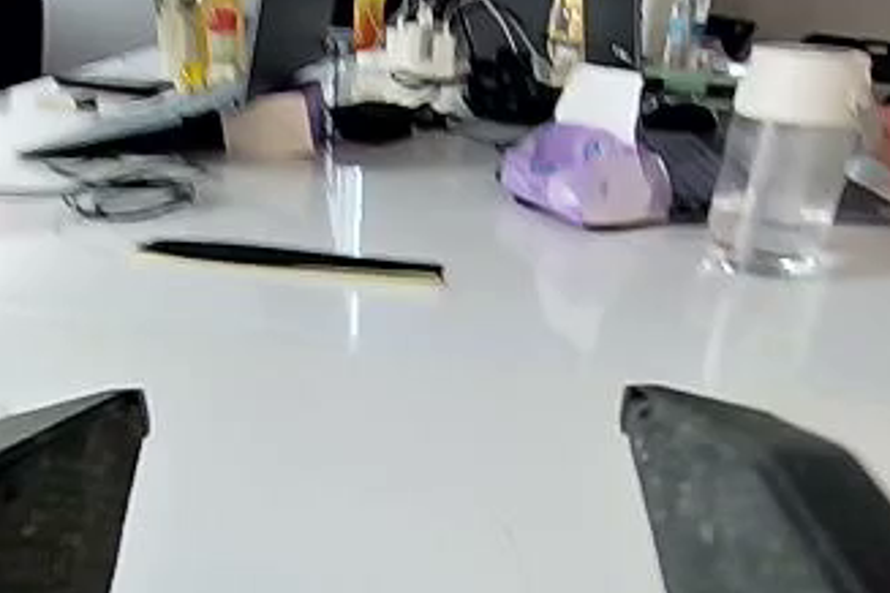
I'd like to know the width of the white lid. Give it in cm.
Approximately 5.0cm.
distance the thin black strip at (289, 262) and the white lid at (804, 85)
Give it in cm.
Approximately 36.3cm.
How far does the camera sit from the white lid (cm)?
Approximately 54.5cm.
